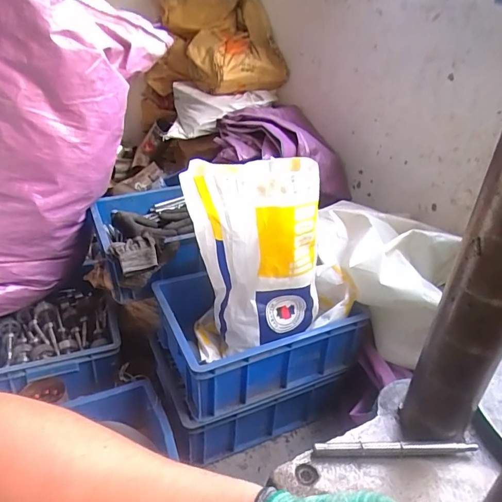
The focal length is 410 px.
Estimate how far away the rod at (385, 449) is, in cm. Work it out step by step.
Edge pixels: (313, 450), (478, 447)
Real size ≈ 16.5 cm
Size in pixels = √((478 - 313)² + (450 - 447)²) = 165 px
Distance = focal length · real size / size in pixels = 410 · 16.5 / 165 = 41.0 cm
